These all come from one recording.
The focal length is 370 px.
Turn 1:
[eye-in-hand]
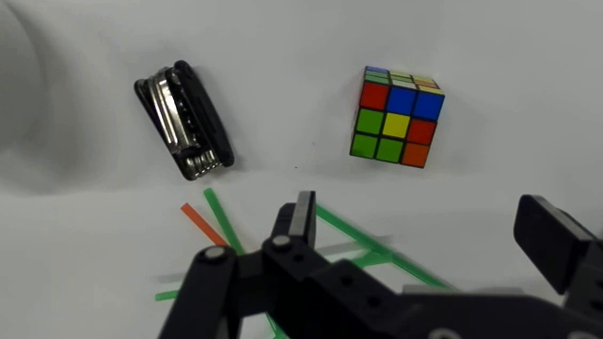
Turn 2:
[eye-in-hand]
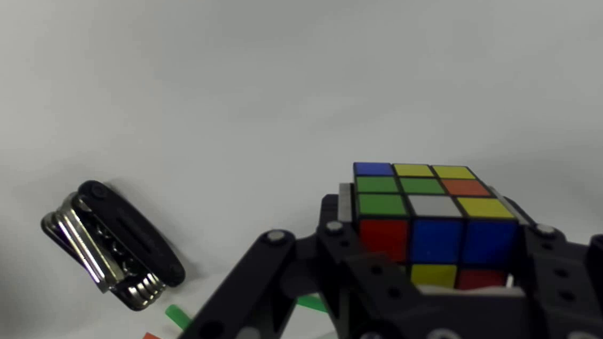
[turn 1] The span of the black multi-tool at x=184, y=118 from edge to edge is 0.046 m.
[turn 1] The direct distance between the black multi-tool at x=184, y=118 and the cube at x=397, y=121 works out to 0.162 m.
